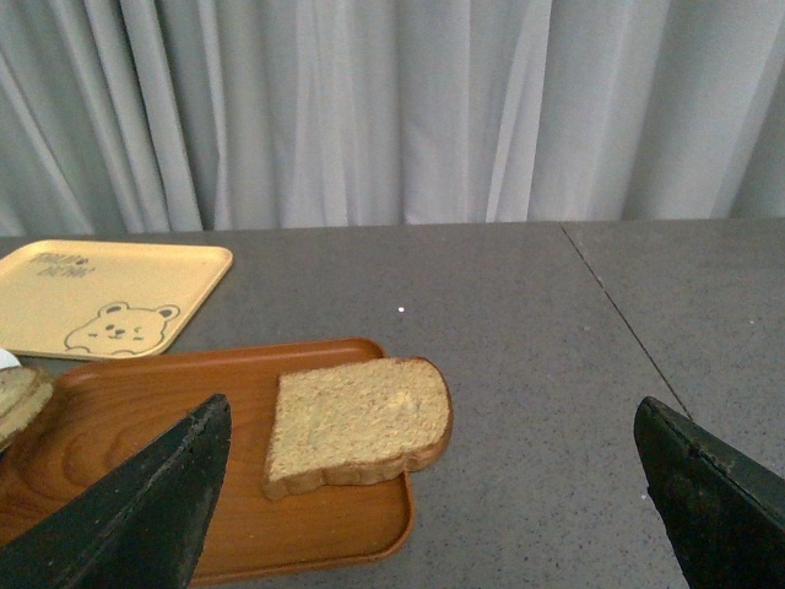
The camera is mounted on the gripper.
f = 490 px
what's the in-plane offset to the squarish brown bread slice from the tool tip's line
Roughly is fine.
Left: 4 centimeters; down: 20 centimeters

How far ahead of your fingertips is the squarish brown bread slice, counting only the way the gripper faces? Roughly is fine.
Around 20 centimeters

